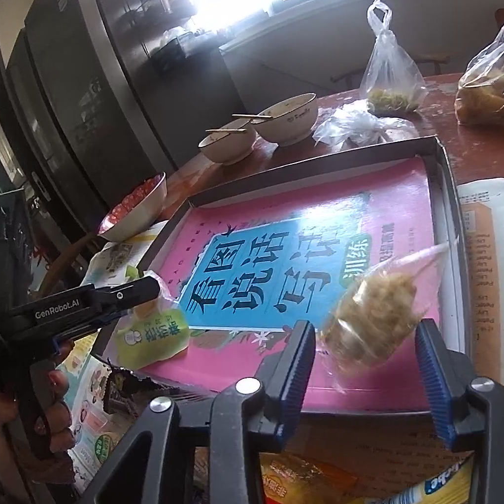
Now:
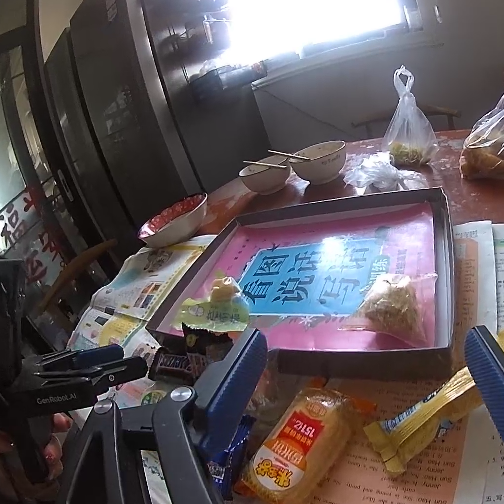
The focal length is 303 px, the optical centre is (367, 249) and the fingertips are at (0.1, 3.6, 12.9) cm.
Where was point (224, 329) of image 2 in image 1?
[168, 353]
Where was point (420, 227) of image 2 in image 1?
[410, 191]
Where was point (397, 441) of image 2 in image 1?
out of view
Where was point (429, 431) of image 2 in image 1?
out of view
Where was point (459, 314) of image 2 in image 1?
[475, 322]
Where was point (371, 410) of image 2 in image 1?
[351, 484]
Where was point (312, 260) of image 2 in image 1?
[271, 246]
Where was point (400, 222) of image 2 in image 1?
[385, 186]
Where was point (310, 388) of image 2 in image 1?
[265, 453]
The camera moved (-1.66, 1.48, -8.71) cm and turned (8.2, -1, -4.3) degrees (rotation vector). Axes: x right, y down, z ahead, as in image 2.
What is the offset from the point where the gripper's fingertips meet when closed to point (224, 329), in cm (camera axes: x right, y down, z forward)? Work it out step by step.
Match in image 1: (168, 353)
Lens distortion: too large to triangulate
Depth ~ 26.0 cm
Right of the camera ~ -13.8 cm
Down from the camera ~ 7.7 cm
From the fingertips = (right, down, depth) - fingertips = (-13.8, 7.7, 26.0) - (0.1, 3.6, 12.9) = (-13.9, 4.1, 13.1) cm
Would the fingertips close on that exact spot? no
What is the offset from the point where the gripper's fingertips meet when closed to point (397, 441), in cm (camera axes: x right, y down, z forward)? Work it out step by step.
Match in image 1: out of view, so can't triangulate
Depth ~ 15.1 cm
Right of the camera ~ 1.7 cm
Down from the camera ~ 11.2 cm
From the fingertips = (right, down, depth) - fingertips = (1.7, 11.2, 15.1) - (0.1, 3.6, 12.9) = (1.6, 7.6, 2.2) cm
Would the fingertips close on that exact spot? no
